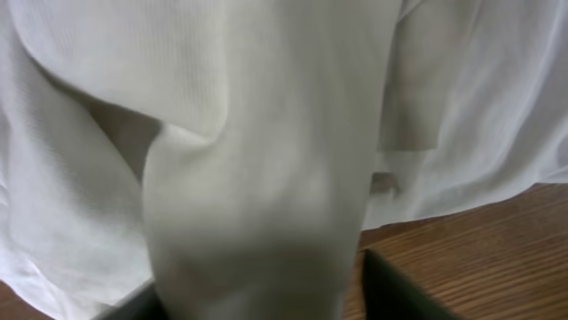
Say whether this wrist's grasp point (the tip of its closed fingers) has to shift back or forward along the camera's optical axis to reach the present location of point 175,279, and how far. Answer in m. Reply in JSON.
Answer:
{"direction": "back", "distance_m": 0.023}

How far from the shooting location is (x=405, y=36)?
3.88 inches

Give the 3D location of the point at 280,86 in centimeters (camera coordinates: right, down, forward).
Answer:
(-0.1, -1.9, 7.3)

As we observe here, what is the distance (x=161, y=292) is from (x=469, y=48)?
124 mm

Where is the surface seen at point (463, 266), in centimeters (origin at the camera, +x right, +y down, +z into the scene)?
(10.0, 5.9, 15.9)

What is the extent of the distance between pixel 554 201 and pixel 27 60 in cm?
22.5

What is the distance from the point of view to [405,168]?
11.8 centimetres

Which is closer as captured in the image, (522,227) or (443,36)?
(443,36)

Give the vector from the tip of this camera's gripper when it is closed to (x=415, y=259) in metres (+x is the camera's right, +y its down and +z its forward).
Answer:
(0.072, 0.019, 0.059)

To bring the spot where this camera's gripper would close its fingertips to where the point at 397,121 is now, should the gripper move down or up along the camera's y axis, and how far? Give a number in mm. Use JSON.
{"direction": "up", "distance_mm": 49}

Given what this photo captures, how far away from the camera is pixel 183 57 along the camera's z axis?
0.254ft

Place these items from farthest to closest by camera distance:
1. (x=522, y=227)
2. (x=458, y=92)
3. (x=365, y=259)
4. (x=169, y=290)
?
(x=522, y=227) > (x=458, y=92) > (x=365, y=259) > (x=169, y=290)

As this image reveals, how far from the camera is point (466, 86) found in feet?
0.36

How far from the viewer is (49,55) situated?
0.255ft

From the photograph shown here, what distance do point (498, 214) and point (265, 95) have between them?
14.3 cm

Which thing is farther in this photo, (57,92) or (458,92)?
(458,92)

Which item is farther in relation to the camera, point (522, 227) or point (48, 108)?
point (522, 227)

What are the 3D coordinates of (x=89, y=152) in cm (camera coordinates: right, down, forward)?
(-6.1, -0.3, 8.9)

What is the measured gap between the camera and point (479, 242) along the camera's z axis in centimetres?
15.3

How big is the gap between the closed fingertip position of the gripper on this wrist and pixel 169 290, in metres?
0.04

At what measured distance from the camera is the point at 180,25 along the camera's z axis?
76 millimetres

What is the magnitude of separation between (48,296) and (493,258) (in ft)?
0.76

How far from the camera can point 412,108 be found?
108 mm

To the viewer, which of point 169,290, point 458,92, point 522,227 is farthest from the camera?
point 522,227

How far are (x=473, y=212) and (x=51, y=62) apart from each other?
0.595 ft

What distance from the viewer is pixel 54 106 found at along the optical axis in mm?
84

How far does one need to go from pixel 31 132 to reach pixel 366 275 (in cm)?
10.7
